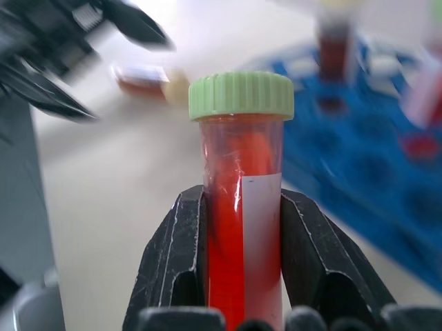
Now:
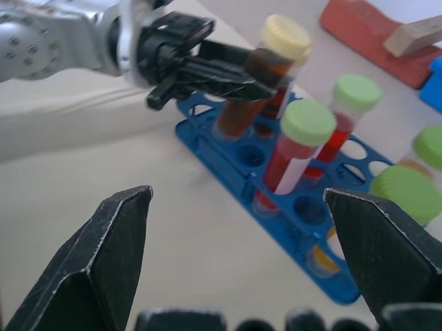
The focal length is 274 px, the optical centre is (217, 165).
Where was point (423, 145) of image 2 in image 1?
out of view
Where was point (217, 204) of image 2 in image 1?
hidden
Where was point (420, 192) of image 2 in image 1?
out of view
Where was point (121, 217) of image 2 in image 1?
on the gripper
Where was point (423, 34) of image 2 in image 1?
out of view
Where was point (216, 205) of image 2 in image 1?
hidden
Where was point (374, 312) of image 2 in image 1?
on the gripper
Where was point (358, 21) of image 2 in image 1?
out of view
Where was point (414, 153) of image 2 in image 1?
out of view
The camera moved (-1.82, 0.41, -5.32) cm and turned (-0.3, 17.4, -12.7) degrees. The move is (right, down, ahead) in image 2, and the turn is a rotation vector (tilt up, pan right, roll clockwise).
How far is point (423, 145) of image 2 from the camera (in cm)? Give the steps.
Match in image 1: out of view, so can't triangulate
Depth: about 18.3 cm
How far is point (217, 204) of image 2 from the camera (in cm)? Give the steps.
Match in image 1: hidden, so can't triangulate
Depth: about 27.6 cm
